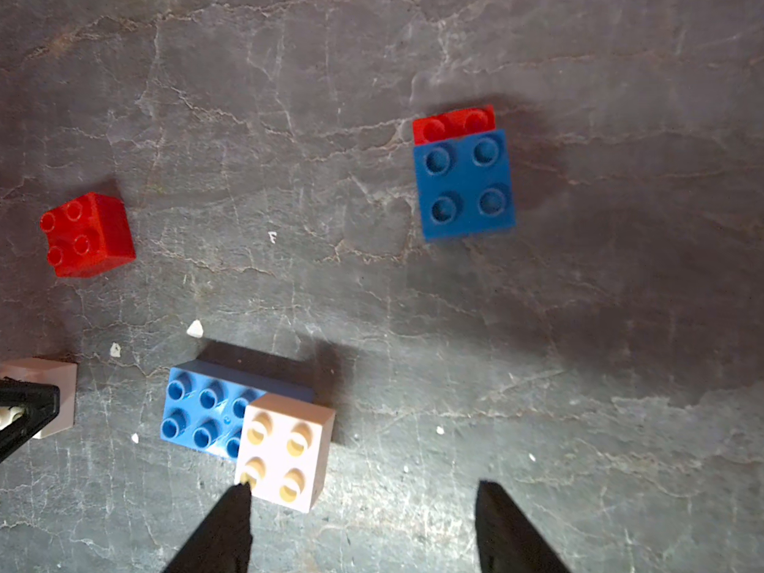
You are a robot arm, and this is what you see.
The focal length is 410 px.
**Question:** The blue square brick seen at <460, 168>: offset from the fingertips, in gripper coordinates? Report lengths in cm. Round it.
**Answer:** right: 3, then up: 6, then forward: 8

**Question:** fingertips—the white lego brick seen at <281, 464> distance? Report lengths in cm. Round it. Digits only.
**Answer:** 7

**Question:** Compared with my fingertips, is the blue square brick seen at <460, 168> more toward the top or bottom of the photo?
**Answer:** top

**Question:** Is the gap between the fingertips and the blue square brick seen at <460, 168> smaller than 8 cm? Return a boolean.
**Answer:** false

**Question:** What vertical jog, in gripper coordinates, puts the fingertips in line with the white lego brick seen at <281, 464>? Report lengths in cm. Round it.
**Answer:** down: 4

